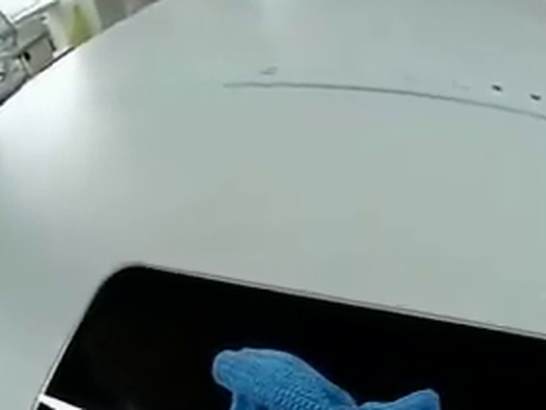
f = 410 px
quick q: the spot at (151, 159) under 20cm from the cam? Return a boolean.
False
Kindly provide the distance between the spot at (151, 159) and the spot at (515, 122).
26.5cm.
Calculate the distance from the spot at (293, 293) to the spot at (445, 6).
53.3cm.
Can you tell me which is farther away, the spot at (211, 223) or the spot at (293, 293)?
The spot at (211, 223).
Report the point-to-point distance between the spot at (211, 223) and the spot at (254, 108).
12.9cm.
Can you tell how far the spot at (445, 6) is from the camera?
51.4cm.
